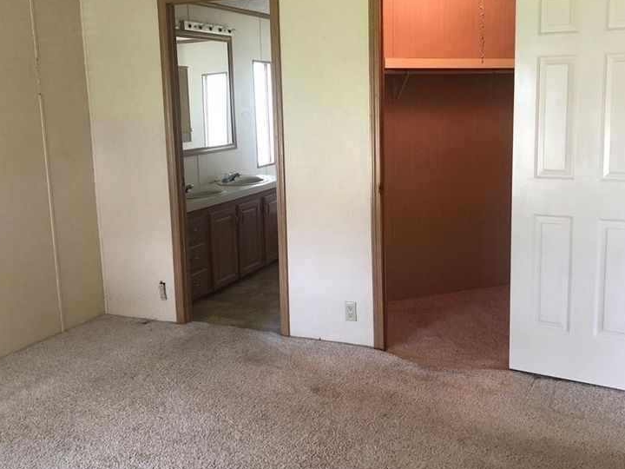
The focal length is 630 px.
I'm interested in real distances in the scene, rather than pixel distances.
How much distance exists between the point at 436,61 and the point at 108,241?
2.55 meters

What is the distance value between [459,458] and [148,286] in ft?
8.16

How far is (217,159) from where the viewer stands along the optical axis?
5.58 meters

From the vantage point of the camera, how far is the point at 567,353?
3.21 m

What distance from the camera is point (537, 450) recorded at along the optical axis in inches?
105

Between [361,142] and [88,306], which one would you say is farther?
[88,306]

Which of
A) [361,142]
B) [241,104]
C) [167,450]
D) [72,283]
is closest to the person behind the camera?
[167,450]

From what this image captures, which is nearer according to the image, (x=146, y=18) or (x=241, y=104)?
(x=146, y=18)

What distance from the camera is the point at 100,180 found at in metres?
4.33

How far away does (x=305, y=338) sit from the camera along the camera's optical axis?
3925 mm

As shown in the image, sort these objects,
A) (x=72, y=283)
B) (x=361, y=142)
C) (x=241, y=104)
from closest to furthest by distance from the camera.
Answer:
1. (x=361, y=142)
2. (x=72, y=283)
3. (x=241, y=104)

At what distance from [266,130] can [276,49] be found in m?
2.74

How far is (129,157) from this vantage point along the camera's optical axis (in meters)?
4.19

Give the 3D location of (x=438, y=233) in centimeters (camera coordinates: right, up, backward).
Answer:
(94, 1, -473)

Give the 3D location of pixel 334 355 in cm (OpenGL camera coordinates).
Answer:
(13, -69, -366)

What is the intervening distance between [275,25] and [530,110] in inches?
59.4

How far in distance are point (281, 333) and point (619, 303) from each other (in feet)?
6.38

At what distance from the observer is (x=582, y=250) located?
3.08 meters

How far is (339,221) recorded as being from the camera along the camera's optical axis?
12.2ft

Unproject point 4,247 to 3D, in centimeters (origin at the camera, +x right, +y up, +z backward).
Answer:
(-179, -8, -371)

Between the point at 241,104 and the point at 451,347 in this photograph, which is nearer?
the point at 451,347

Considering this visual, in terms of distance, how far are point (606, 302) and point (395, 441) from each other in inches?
49.0

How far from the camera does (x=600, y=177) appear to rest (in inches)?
117
